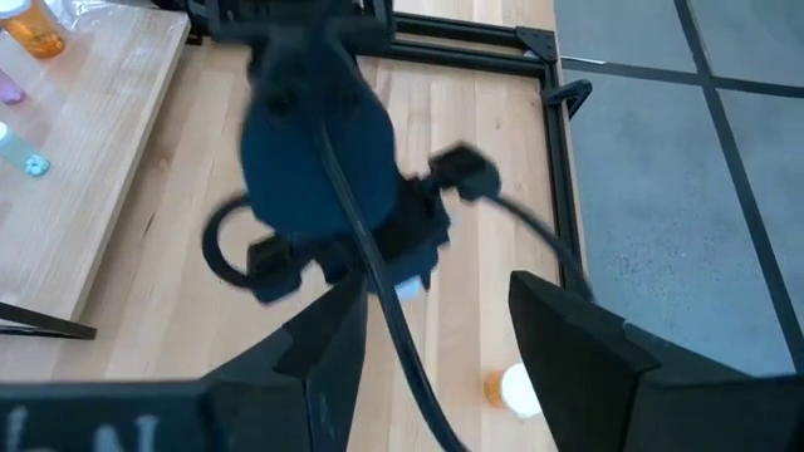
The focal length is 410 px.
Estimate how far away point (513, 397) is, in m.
0.37
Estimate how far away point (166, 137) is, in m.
0.50
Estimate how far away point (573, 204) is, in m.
0.51
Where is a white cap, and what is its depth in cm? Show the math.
Location: (518, 393)
Edges: (508, 369), (527, 416)
Apparent span = sqrt((527 - 508)^2 + (416 - 369)^2) = 51 px
Physical span: about 4.3 cm
Depth = focal length * physical span / apparent span = 410 * 4.3 / 51 = 34.6 cm
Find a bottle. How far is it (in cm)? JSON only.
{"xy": [29, 23], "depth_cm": 44.5}
